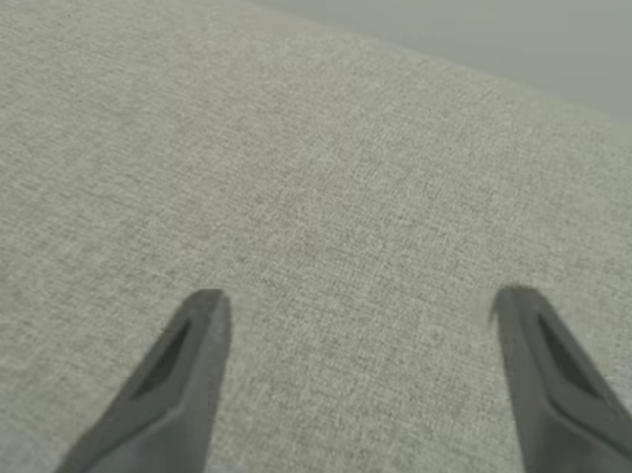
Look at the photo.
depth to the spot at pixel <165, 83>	23 centimeters
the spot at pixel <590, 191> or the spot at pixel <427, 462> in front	the spot at pixel <427, 462>
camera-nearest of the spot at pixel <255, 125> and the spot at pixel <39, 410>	the spot at pixel <39, 410>
